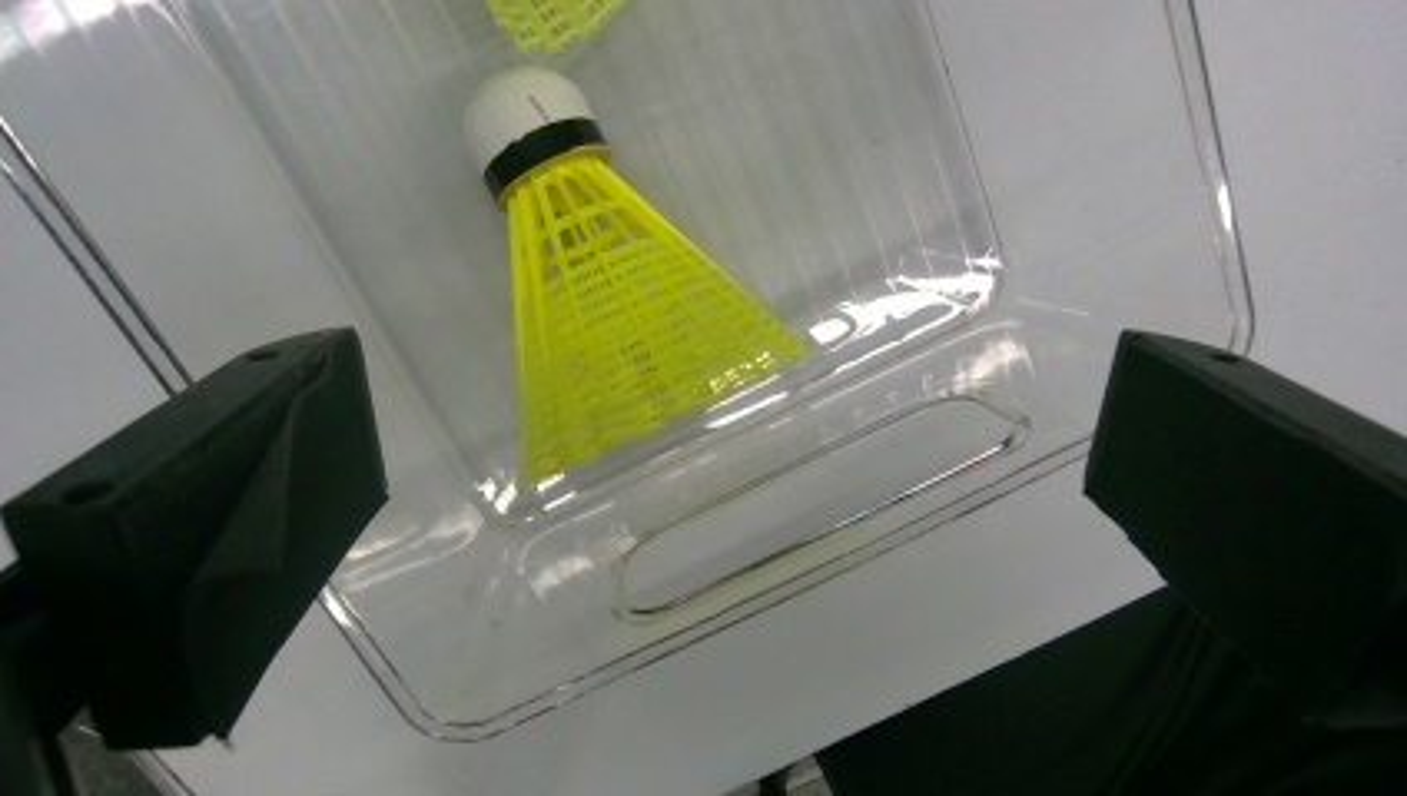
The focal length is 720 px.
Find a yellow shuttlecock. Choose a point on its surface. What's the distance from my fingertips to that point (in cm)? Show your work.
Where the fingertips would meet: at (735, 367), depth ≈ 10.8 cm
Yellow shuttlecock: at (648, 336), depth ≈ 14.3 cm
Ahead = object depth − fingertip depth = 14.3 − 10.8 = 3.5 cm
Right of the fingertips ≈ -1.6 cm
Down from the fingertips ≈ -0.8 cm
Straight-line distance = √(ahead² + right² + down²) = √(3.5² + (-1.6)² + (-0.8)²) = 3.9 cm
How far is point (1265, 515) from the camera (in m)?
0.069
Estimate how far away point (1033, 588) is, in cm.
22.6
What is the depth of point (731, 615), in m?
0.213
